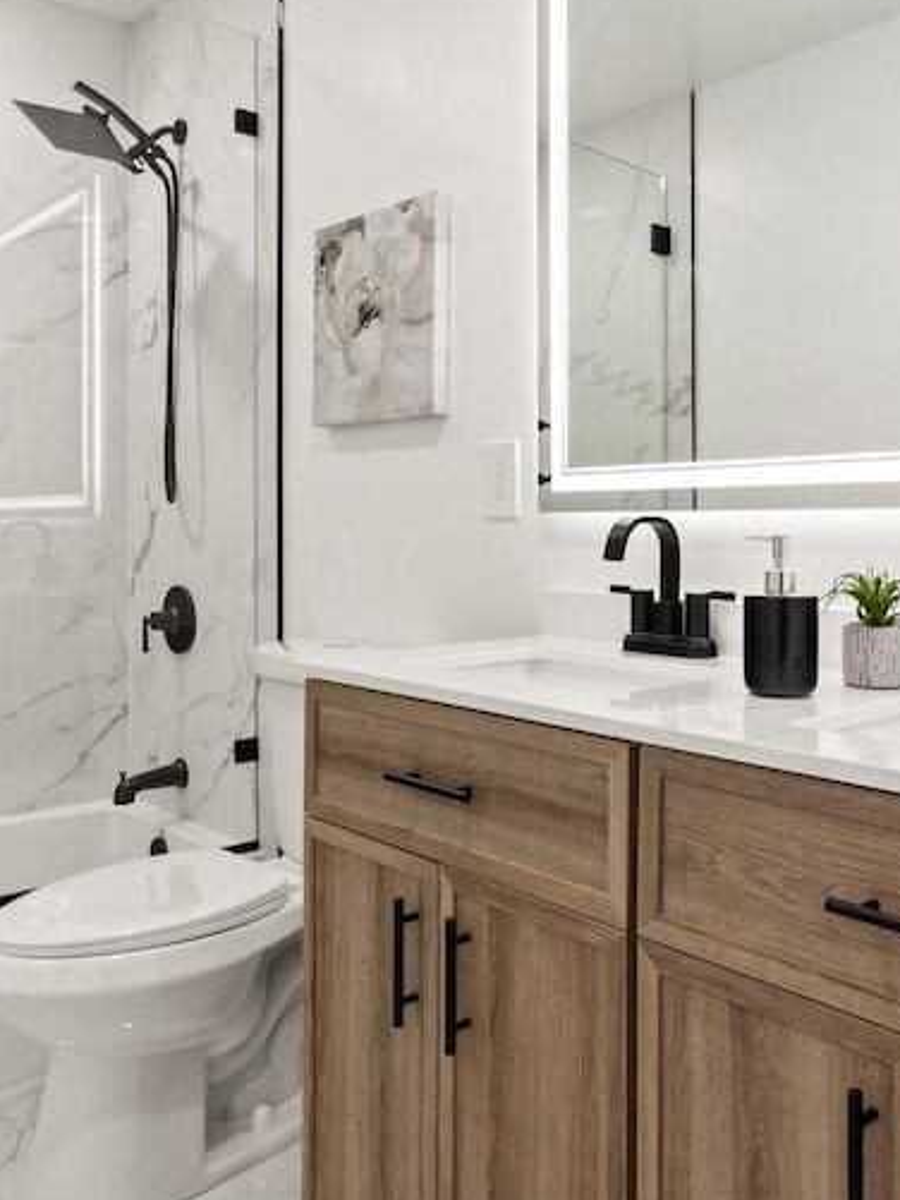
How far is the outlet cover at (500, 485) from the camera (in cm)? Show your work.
Opposite edges: (501, 440), (503, 522)
Real size: about 13.5 cm
Size in pixels = sqrt((503 - 501)^2 + (522 - 440)^2) = 82 px
Focal length: about 1160 px
Distance from the camera = focal length * real size / size in pixels = 1160 * 13.5 / 82 = 191.0 cm
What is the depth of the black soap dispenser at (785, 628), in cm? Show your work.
Opposite edges: (781, 535), (781, 701)
Real size: about 18.2 cm
Size in pixels = 701 - 535 = 166 px
Distance from the camera = focal length * real size / size in pixels = 1160 * 18.2 / 166 = 127.2 cm
